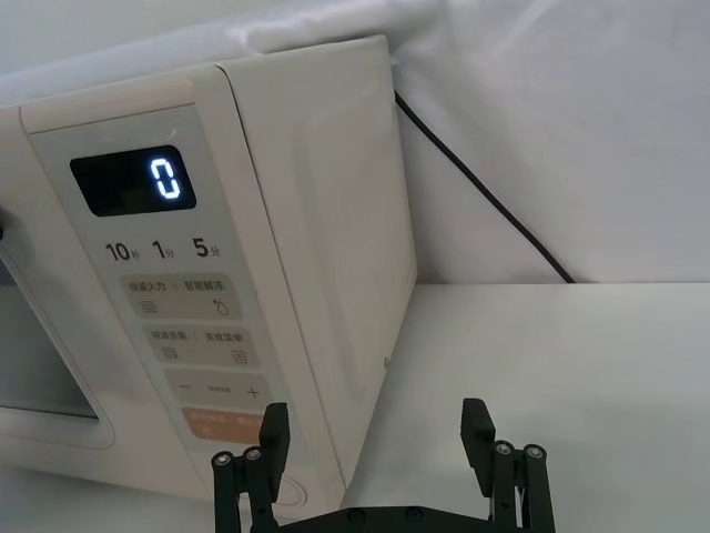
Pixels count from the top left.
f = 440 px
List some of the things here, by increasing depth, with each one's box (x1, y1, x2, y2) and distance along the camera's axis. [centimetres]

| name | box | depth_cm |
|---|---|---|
| white microwave oven | [0, 37, 416, 517] | 17.5 |
| black power cord | [395, 92, 576, 283] | 40.7 |

